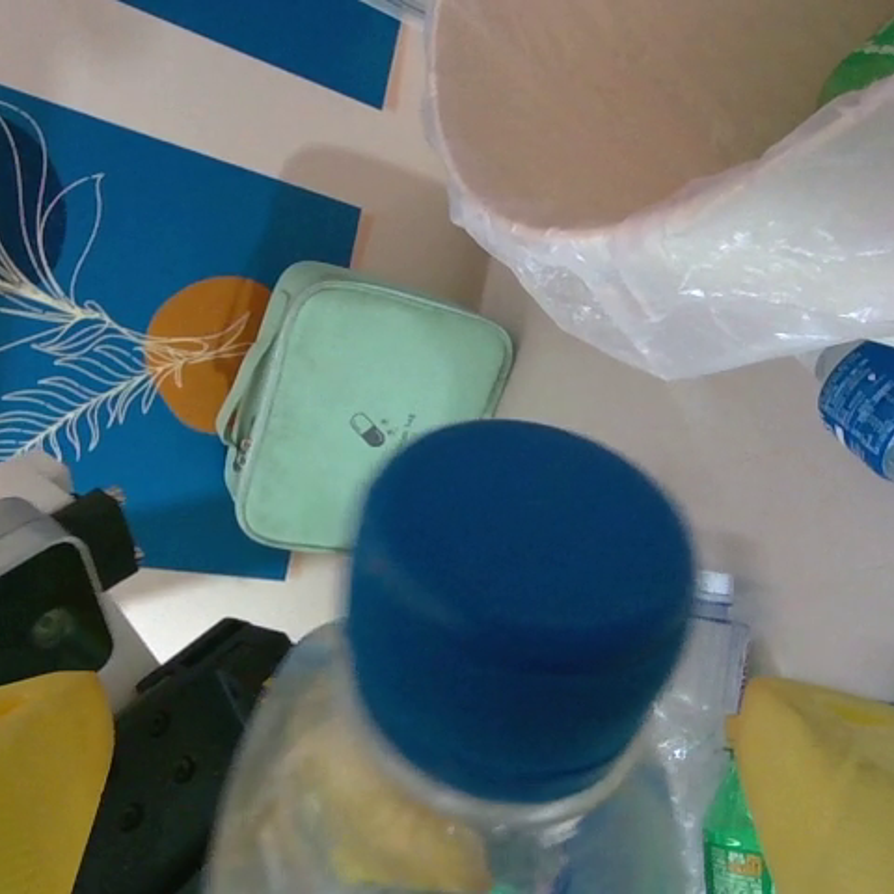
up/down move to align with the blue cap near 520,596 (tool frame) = up 3.8 centimetres
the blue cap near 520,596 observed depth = 5.5 centimetres
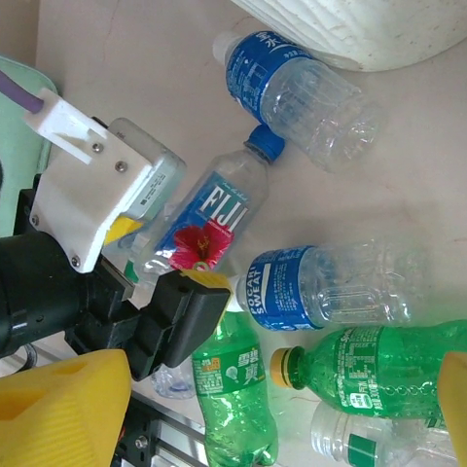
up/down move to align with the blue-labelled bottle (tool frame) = up 4.6 centimetres
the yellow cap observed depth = 29.1 centimetres
